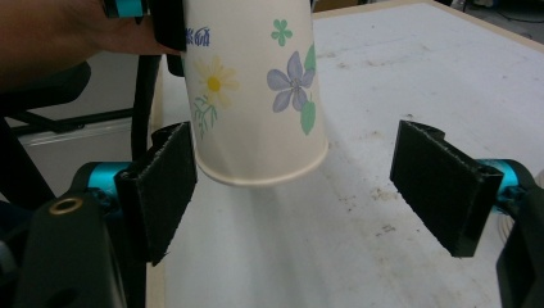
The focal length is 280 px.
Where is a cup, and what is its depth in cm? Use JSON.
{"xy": [257, 97], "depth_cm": 10.5}
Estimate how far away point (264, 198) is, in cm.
23.2
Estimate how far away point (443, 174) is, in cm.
8.3
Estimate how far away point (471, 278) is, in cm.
17.7
